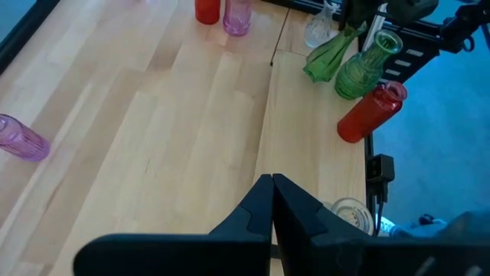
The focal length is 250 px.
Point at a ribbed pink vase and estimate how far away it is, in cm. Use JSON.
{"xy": [21, 141], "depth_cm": 36.5}
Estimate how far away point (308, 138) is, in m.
0.455
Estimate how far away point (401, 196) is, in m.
1.407
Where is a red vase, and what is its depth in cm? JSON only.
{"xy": [380, 104], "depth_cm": 37.5}
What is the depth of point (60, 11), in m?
0.541
